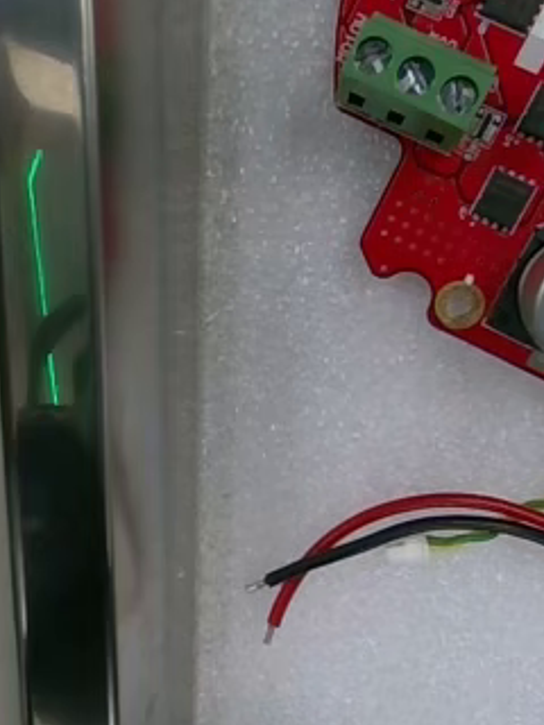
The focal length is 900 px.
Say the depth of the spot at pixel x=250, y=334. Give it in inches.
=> 4.7
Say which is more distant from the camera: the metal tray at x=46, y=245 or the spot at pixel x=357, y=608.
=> spot at pixel x=357, y=608
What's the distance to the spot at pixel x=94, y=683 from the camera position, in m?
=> 0.101
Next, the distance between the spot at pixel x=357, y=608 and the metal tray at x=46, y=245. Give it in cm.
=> 7.1
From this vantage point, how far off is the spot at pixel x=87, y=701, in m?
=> 0.102
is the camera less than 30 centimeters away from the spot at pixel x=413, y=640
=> Yes
